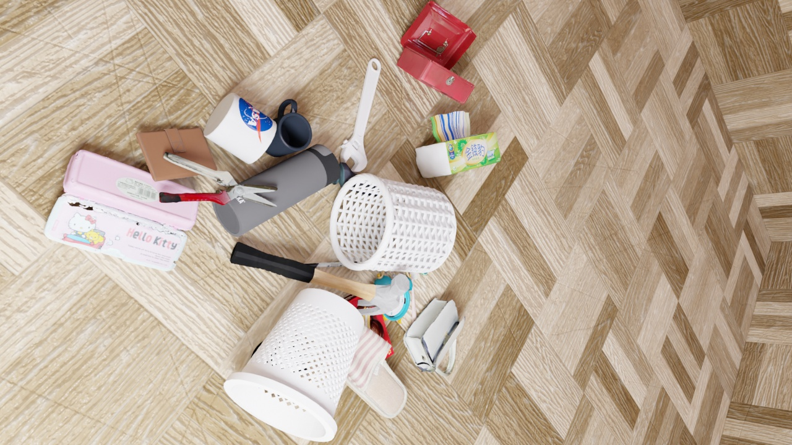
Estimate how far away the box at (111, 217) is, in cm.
88.8
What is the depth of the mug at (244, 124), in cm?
101.5
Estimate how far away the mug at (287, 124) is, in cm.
107.2
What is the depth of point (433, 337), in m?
1.27
